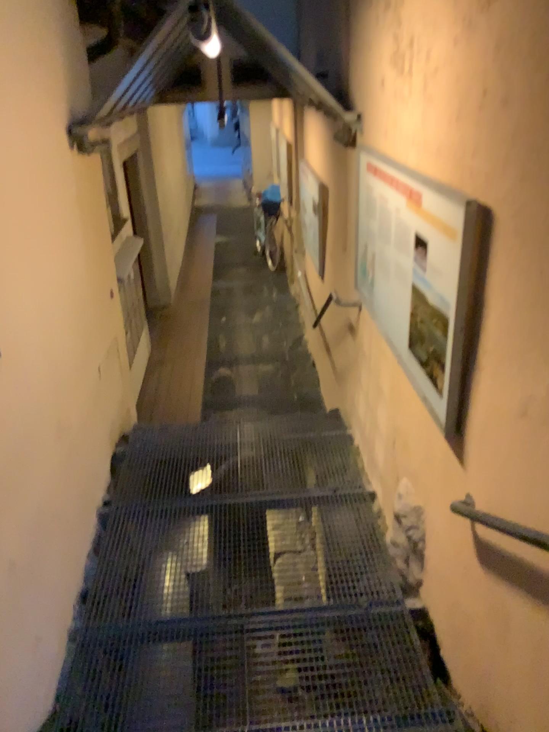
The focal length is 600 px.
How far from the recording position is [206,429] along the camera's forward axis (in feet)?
14.9

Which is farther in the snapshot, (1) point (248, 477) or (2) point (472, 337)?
(1) point (248, 477)

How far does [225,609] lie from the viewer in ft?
9.80

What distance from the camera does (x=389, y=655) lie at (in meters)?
2.69

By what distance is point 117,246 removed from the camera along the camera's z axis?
4.80 meters

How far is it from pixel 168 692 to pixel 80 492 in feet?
4.19

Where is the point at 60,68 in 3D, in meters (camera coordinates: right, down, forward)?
(-1.20, -1.63, 3.40)

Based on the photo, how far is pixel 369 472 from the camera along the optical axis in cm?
394

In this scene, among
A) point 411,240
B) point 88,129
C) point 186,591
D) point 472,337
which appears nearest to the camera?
point 472,337

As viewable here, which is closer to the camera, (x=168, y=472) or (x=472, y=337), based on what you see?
(x=472, y=337)

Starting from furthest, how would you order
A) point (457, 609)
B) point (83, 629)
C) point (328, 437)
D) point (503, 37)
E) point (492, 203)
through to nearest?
point (328, 437)
point (83, 629)
point (457, 609)
point (492, 203)
point (503, 37)

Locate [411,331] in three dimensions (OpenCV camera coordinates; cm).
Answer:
(63, -12, 274)

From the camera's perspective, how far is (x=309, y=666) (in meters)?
2.67

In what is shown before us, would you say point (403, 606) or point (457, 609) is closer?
point (457, 609)

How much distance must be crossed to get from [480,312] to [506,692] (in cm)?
120

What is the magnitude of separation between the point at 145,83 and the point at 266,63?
827mm

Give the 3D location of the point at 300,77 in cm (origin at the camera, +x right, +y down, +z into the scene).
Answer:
(18, -192, 411)

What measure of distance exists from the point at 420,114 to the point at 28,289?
6.30 feet

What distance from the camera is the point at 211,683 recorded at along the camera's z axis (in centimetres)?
261

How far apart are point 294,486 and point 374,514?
54cm

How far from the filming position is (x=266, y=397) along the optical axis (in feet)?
16.3

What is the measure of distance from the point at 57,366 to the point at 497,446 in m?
2.25

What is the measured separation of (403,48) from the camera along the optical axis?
2.61 meters
